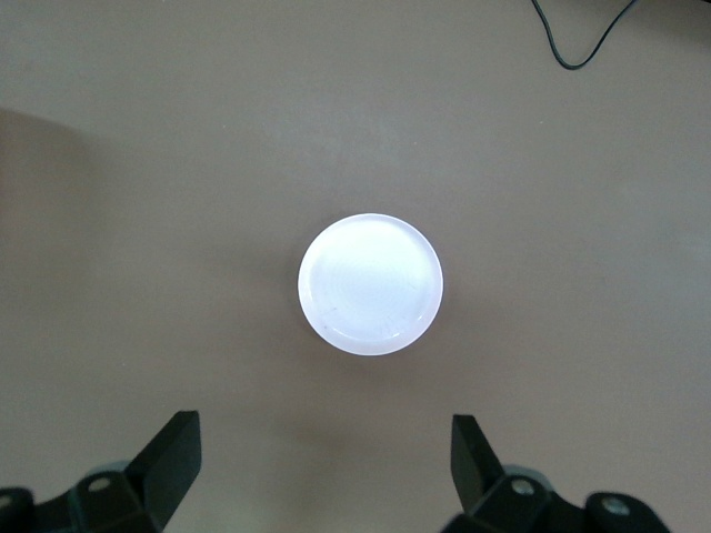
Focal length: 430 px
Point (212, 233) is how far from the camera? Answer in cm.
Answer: 55.9
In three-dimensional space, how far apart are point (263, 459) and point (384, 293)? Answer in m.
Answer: 0.295
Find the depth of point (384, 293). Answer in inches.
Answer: 22.2
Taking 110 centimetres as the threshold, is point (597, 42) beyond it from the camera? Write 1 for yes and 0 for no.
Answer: 0
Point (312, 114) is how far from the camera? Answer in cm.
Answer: 53.5
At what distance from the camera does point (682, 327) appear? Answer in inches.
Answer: 22.6
